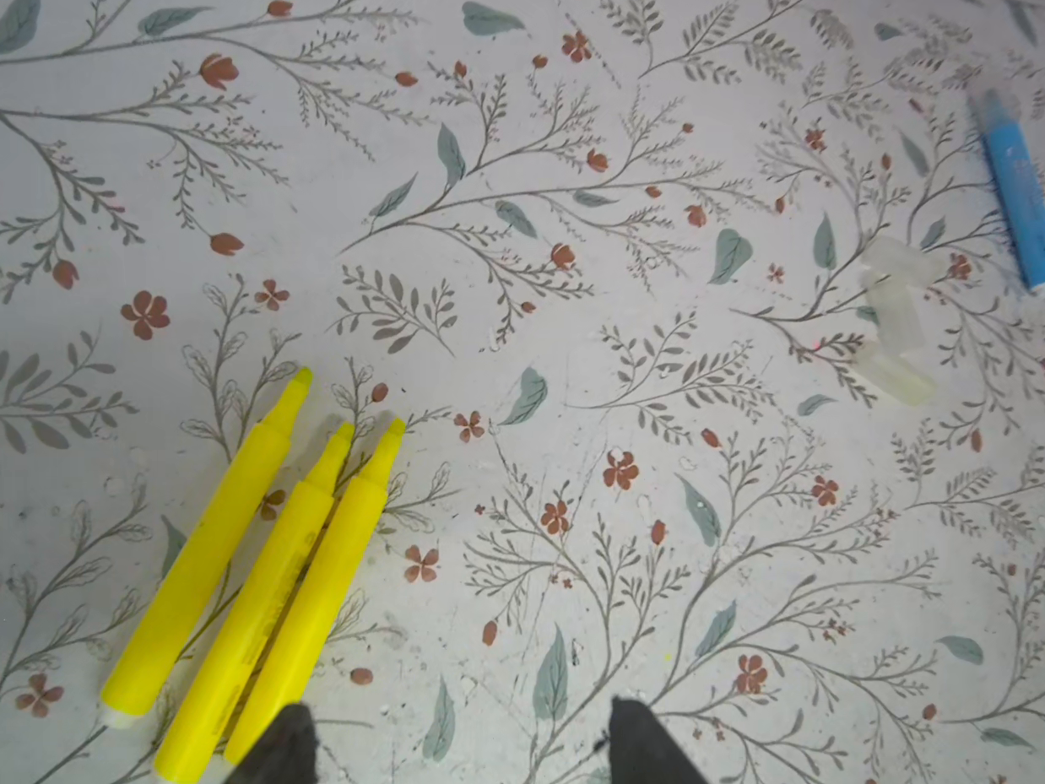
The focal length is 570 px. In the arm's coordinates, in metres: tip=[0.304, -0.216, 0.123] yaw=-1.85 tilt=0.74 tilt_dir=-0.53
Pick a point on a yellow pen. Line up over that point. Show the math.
Yellow pen: pixel (154, 650)
Spot straight below the gripper: (408, 640)
Gap right in the image ≈ -0.079 m
Gap up in the image ≈ 0.001 m
Image right, in the arm's axes = (cos(yaw), sin(yaw)) = (cos(-1.85), sin(-1.85)) = (-0.276, -0.961)
Image up, in the arm's axes = (-sin(yaw), cos(yaw)) = (0.961, -0.276)
Move = gap right * image right + gap up * image up = -0.079 * (-0.276, -0.961) + 0.001 * (0.961, -0.276) = (0.023, 0.076) m
New position = tip + move = (0.304, -0.216) + (0.023, 0.076) = (0.327, -0.140) m
Distance to move = sqrt(0.023^2 + 0.076^2) = 0.079 m
Lined up already (within 0.02 m)? 0.079 >= 0.02, so no
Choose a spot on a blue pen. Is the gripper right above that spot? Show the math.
Blue pen: pixel (1042, 266)
Spot straight below the gripper: (408, 640)
Gap right in the image ≈ 0.343 m
Gap up in the image ≈ 0.173 m
Image right, in the arm's axes = (cos(yaw), sin(yaw)) = (cos(-1.85), sin(-1.85)) = (-0.276, -0.961)
Image up, in the arm's axes = (-sin(yaw), cos(yaw)) = (0.961, -0.276)
Move = gap right * image right + gap up * image up = 0.343 * (-0.276, -0.961) + 0.173 * (0.961, -0.276) = (0.072, -0.377) m
New position = tip + move = (0.304, -0.216) + (0.072, -0.377) = (0.376, -0.593) m
Distance to move = sqrt(0.072^2 + (-0.377)^2) = 0.384 m
Lined up (within 0.02 m)? 0.384 >= 0.02, so no
